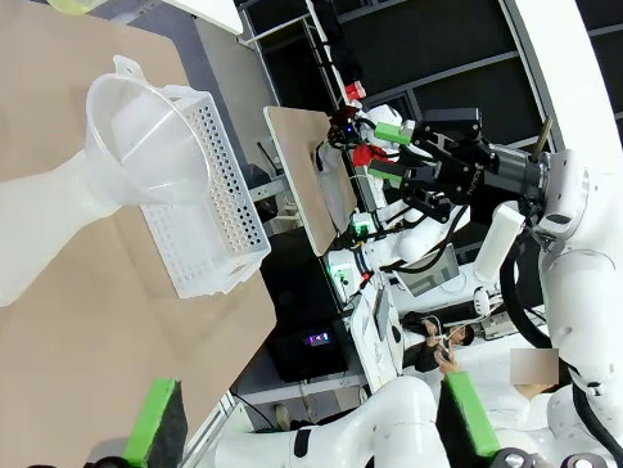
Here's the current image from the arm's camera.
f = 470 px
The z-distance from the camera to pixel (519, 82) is 426.7 cm.
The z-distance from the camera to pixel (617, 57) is 370.1 cm.
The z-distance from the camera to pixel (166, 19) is 290.5 cm.
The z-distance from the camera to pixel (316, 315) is 194.6 cm.
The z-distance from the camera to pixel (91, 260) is 47.6 cm.
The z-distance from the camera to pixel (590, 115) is 394.1 cm.
